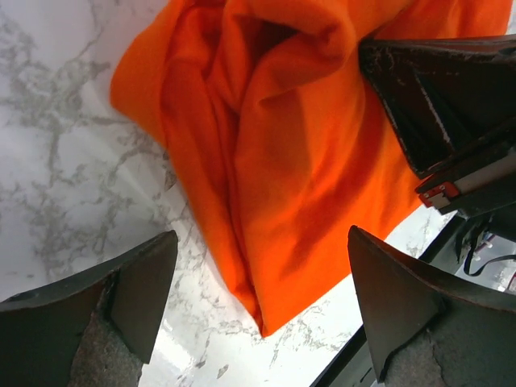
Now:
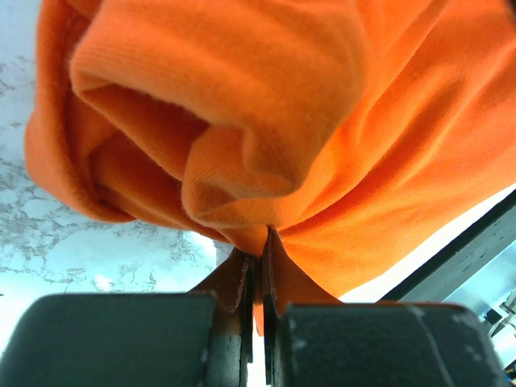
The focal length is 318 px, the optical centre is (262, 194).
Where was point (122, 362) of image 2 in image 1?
on the gripper
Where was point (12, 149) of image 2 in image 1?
[76, 219]
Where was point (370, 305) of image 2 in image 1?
on the gripper
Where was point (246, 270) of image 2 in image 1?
on the gripper
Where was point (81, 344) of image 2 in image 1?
on the gripper
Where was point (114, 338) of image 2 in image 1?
on the gripper
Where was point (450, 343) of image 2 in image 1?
on the gripper
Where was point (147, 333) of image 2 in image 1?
on the gripper
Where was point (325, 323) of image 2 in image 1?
on the gripper
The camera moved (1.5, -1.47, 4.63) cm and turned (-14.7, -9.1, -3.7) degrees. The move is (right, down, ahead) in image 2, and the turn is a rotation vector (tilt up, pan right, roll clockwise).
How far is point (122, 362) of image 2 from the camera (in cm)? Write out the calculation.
Same point in image 1: it moves with the camera, so can't triangulate
Depth by eye ≈ 3.0 cm
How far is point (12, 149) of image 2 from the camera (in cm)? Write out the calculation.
Same point in image 1: (76, 219)
Lens distortion: small
Without the rotation = (76, 219) rotated by (14.7, 9.1, 3.7) degrees = (138, 128)
Shift in x = 138 − 12 = 126 px
Pixels from centre = 138 − 262 = -124 px
Depth = (focal length × move right − pixels from centre × move ahead) ÷ shift = (318 × 1.5 − (-124) × 4.63) ÷ 126 = (477 − (-574.12)) ÷ 126 = 1051.12 ÷ 126 = 8.3 cm
